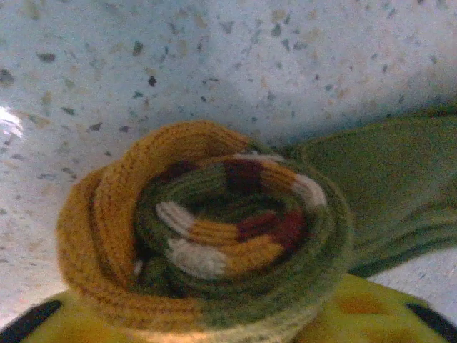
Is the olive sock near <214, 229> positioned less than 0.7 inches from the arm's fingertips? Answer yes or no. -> no
